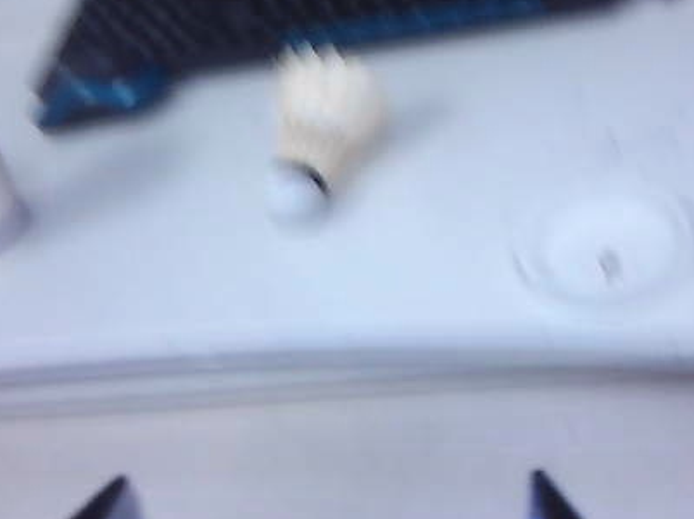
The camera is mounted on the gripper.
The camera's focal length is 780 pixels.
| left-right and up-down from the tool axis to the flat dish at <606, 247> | 8.4 centimeters to the right, 10.9 centimeters down. |
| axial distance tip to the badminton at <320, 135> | 28.7 centimeters. |
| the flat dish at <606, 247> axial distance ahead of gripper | 19.7 centimeters. |
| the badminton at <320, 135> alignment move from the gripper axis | 4.4 centimeters to the left, 10.7 centimeters down. |
